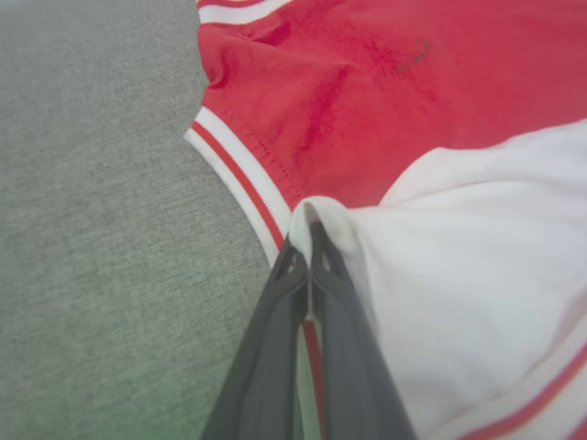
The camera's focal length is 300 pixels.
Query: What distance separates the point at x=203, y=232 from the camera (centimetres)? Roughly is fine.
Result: Around 11 cm.
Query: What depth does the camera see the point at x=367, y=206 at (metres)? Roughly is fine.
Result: Around 0.11 m.
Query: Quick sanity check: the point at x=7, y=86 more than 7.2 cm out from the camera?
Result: Yep.
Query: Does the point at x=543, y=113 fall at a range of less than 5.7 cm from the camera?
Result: Nope.
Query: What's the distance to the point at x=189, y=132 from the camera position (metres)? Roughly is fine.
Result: Around 0.13 m.
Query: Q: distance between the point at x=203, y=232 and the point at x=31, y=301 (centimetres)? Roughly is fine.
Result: Around 6 cm.
